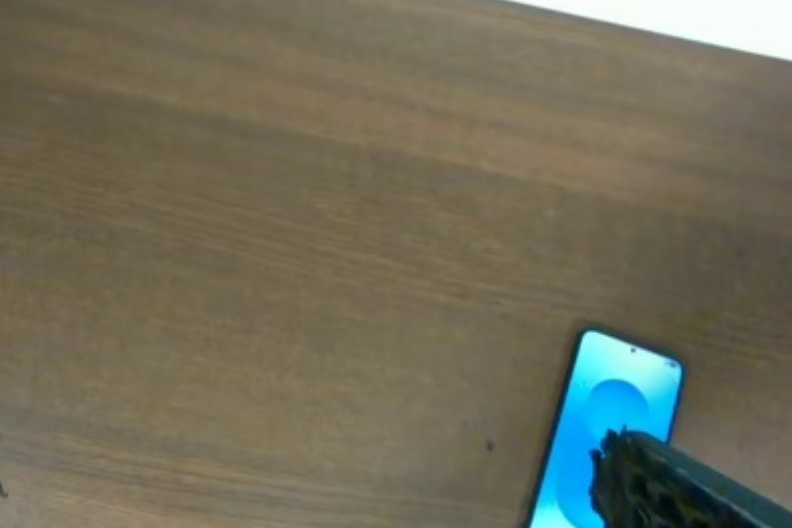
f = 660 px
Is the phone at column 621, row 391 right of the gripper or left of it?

right

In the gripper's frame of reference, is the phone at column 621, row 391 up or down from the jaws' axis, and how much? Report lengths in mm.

down 227 millimeters

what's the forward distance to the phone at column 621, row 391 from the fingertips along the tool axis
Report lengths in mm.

285 millimeters

